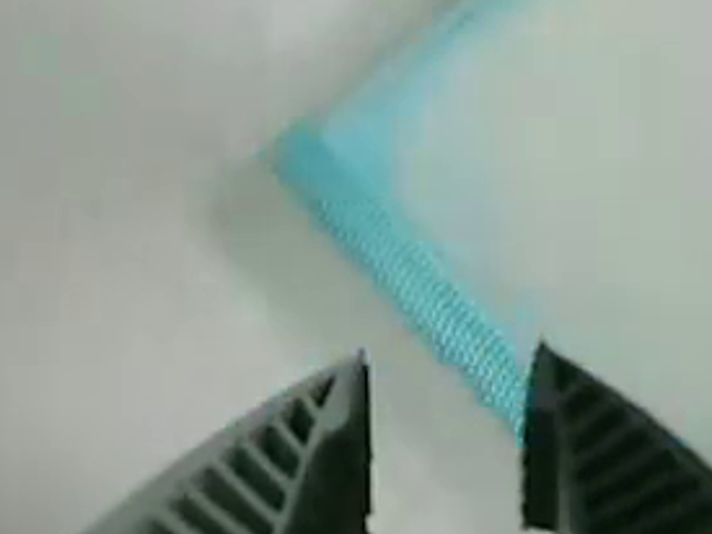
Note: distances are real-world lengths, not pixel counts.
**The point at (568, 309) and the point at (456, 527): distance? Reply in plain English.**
Measured in 3D, the distance from the point at (568, 309) to the point at (456, 527) is 1.7 inches.

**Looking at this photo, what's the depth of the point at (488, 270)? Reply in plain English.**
The distance between the lens and the point at (488, 270) is 8.5 inches.

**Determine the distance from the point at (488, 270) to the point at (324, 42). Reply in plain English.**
The vector from the point at (488, 270) to the point at (324, 42) has a length of 2.1 inches.

